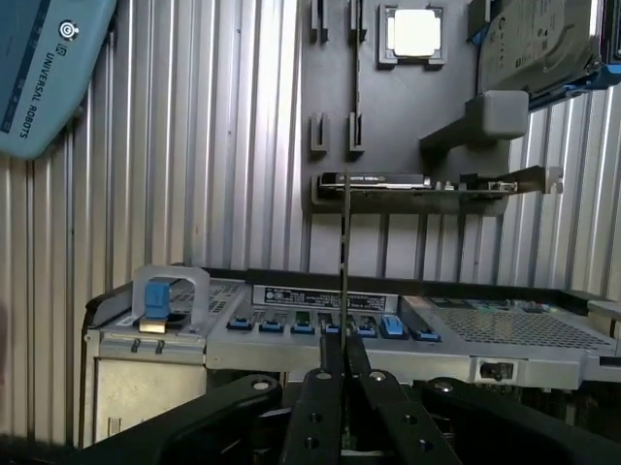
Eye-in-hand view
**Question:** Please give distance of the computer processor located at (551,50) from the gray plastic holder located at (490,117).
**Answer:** 8.2 centimeters

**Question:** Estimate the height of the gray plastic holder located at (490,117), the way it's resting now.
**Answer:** 14.2 centimeters

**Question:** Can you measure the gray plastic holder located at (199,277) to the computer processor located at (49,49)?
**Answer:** 26.0 centimeters

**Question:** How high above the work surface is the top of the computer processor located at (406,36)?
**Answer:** 1.7 centimeters

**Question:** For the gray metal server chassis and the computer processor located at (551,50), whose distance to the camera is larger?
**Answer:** the computer processor

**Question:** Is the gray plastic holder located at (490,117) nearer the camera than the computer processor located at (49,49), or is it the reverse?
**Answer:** the gray plastic holder

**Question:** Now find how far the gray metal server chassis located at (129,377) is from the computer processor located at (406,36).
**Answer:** 36.1 centimeters

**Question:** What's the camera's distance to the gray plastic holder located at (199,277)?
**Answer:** 25.4 centimeters

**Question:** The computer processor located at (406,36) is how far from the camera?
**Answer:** 35.6 centimeters

